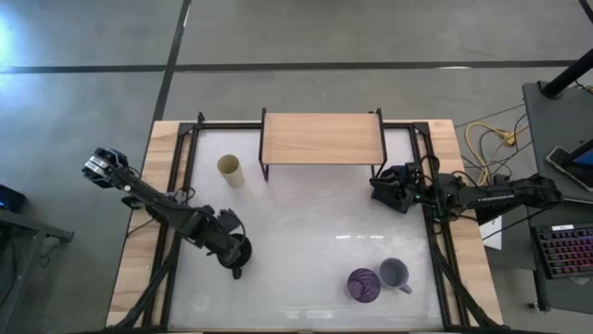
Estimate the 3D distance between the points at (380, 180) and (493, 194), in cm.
30.4
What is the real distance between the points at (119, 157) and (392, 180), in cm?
71.9
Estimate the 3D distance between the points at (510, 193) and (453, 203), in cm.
15.3
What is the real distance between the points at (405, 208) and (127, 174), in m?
0.680
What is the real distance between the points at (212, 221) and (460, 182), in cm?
65.0
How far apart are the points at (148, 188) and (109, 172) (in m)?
0.114
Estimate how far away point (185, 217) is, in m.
0.686
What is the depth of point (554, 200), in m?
0.788
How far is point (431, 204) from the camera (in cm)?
84.6
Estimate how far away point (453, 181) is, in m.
0.774
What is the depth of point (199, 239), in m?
0.716
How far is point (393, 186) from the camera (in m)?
0.825
